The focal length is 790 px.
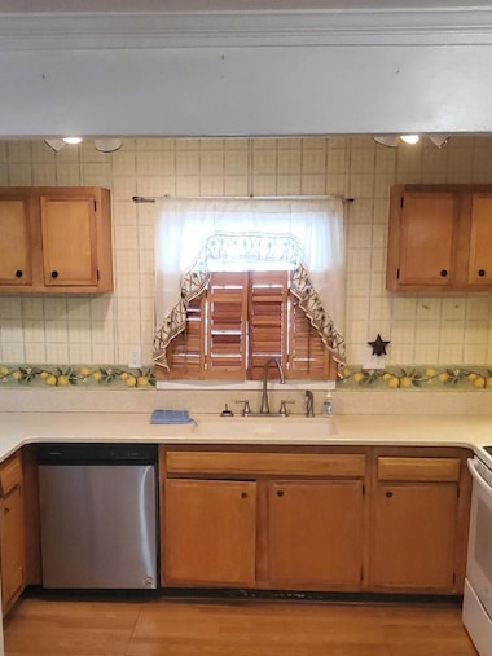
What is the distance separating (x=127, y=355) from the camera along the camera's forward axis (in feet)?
14.8

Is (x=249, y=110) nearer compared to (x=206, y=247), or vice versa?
(x=249, y=110)

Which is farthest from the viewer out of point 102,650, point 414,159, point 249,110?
point 414,159

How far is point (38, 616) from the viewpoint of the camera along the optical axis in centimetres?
381

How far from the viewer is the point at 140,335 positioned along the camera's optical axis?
450 centimetres

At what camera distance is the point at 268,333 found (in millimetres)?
4421

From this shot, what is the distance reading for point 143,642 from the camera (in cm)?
356

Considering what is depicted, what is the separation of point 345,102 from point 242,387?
7.98ft

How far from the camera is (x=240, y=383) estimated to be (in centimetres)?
446

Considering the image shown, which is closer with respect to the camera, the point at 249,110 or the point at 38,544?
the point at 249,110

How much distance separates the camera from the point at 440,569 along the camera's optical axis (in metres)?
3.93

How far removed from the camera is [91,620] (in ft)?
12.4

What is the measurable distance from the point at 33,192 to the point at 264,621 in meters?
2.49

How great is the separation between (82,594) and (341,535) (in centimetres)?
140

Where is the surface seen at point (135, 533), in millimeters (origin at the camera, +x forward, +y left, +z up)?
(3955, 567, -1054)

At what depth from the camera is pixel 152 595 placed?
405 centimetres

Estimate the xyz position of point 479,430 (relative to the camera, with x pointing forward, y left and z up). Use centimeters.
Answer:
(407, -120, -53)

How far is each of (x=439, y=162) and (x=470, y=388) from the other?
124cm

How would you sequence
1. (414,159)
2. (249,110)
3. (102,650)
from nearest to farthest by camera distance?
(249,110) < (102,650) < (414,159)

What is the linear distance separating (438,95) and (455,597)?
278 cm

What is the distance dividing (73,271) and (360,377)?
169 cm

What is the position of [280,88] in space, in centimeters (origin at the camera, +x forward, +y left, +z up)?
(225, -9, 65)
